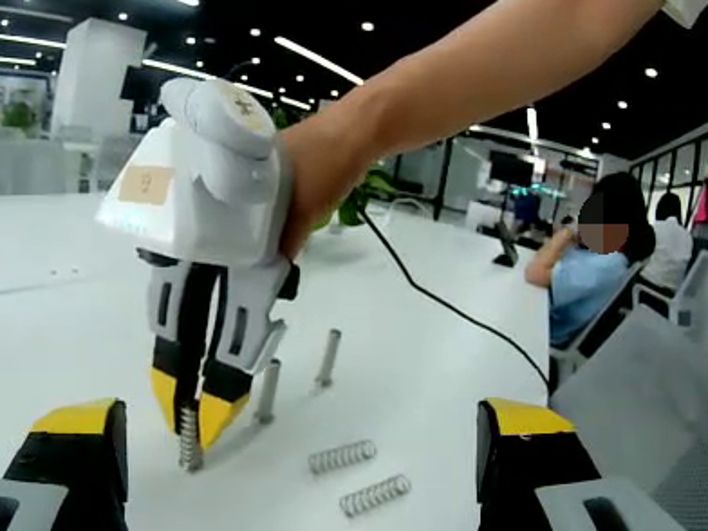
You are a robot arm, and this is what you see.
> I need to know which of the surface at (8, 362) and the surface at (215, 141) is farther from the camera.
the surface at (8, 362)
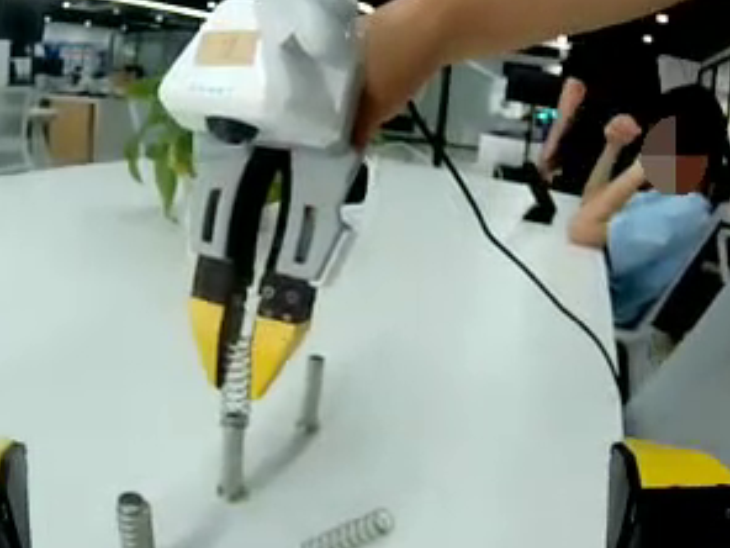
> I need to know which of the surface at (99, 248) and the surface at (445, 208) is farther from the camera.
the surface at (445, 208)
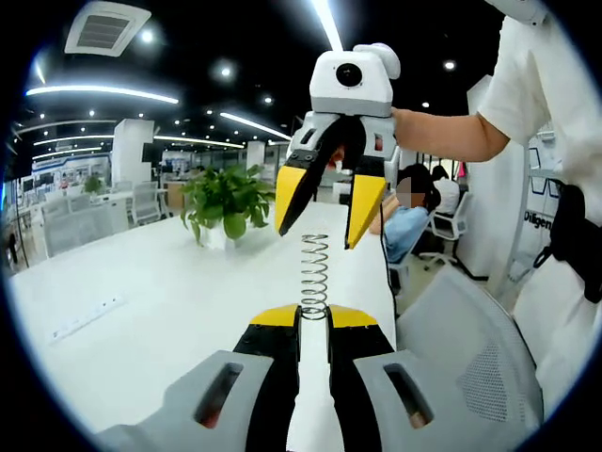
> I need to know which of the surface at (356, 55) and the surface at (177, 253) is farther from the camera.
the surface at (177, 253)
